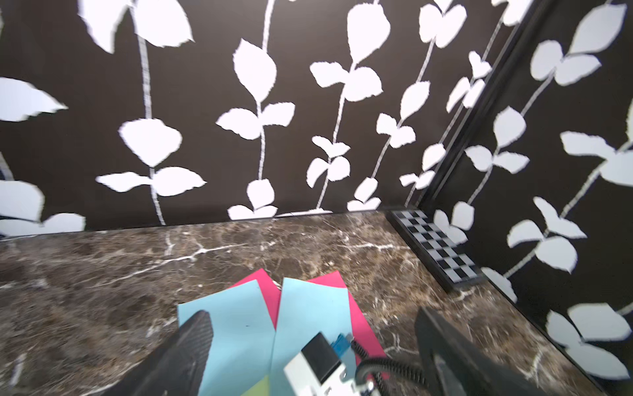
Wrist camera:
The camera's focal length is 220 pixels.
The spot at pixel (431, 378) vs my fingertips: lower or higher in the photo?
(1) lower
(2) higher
(1) lower
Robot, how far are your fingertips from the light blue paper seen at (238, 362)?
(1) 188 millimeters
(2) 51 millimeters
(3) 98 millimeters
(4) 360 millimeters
(4) 360 millimeters
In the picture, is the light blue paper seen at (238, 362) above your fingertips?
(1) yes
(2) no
(2) no
